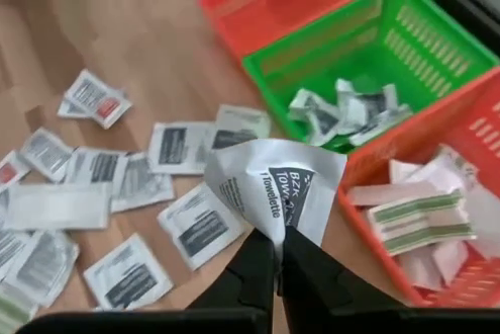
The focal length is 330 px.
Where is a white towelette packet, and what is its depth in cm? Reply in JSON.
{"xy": [274, 177], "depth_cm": 10.7}
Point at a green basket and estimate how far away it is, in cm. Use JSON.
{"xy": [384, 42], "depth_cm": 29.9}
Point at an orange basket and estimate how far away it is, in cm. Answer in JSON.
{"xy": [496, 120], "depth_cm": 24.2}
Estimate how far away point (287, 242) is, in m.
0.092
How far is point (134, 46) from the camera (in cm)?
34.1
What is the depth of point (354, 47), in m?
0.297
